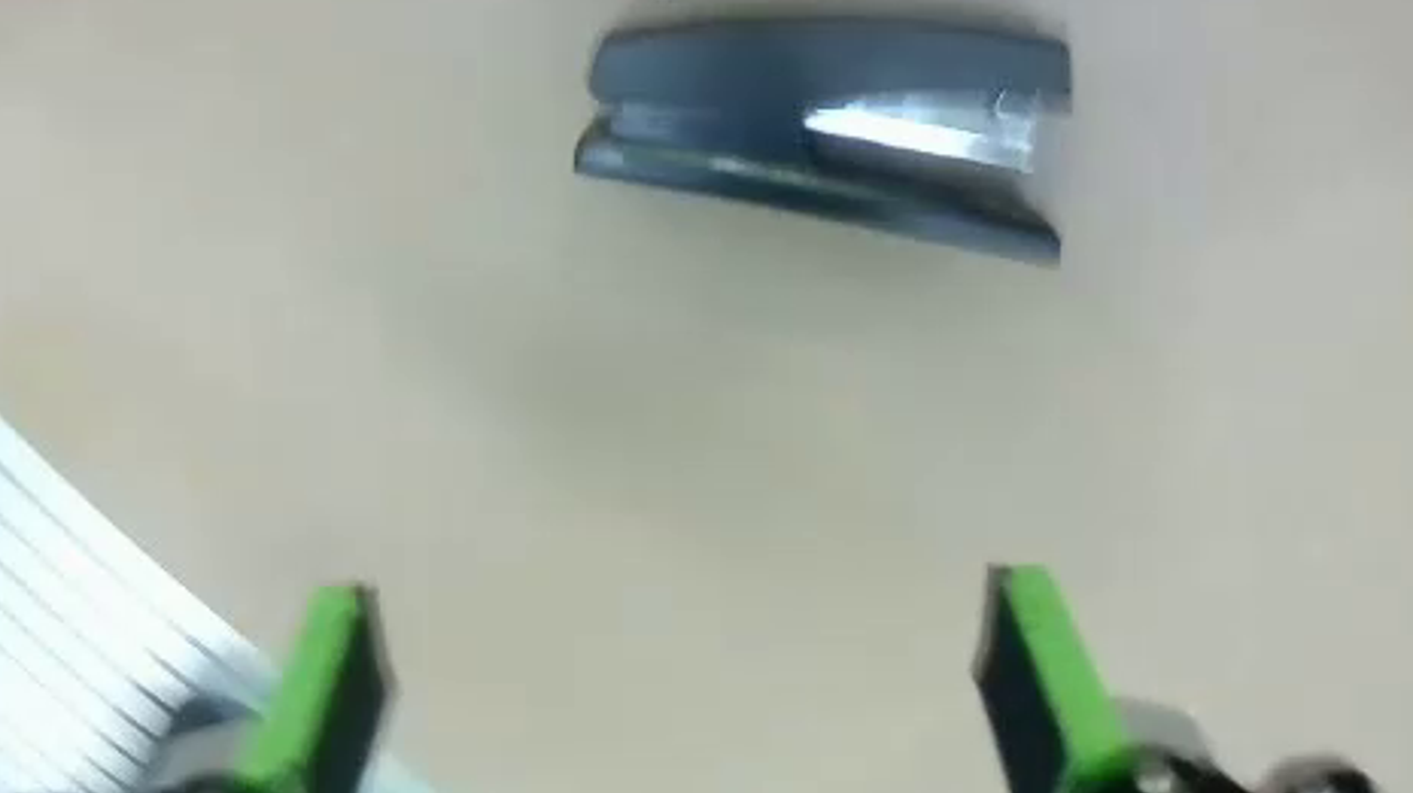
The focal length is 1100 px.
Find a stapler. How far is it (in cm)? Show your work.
Location: (825, 141)
Edge pixels: (813, 214), (851, 11)
Span in pixels = √((851 − 813)² + (214 − 11)²) = 207 px
Actual span ≈ 4.9 cm
Distance = focal length × actual span / span in pixels = 1100 × 4.9 / 207 = 26.0 cm
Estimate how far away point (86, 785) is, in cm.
58.9
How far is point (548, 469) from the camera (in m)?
0.313
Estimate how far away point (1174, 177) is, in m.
0.267
